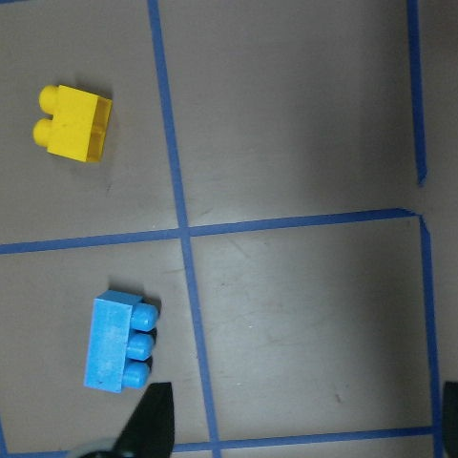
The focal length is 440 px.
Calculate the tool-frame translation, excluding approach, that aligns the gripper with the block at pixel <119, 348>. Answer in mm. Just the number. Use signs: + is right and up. [-170, -91]
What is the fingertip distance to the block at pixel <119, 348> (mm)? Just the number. 331
